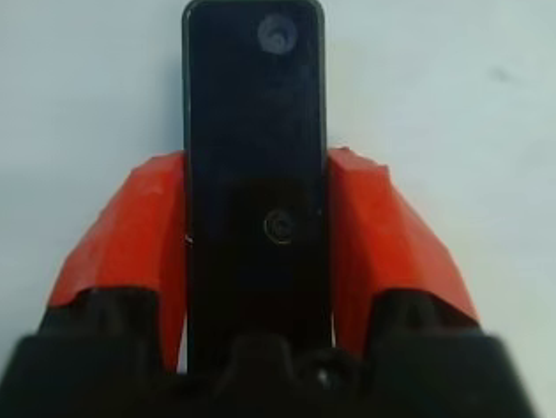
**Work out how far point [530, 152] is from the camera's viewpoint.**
Roughly 11.1 centimeters.

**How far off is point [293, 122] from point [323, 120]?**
Roughly 0.6 centimeters.

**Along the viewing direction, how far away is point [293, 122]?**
Roughly 10.3 centimeters.

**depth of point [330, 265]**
Roughly 10.3 centimeters.

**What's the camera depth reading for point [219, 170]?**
Roughly 10.3 centimeters.

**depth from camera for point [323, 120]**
Roughly 10.3 centimeters.

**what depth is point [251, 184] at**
Roughly 10.3 centimeters.

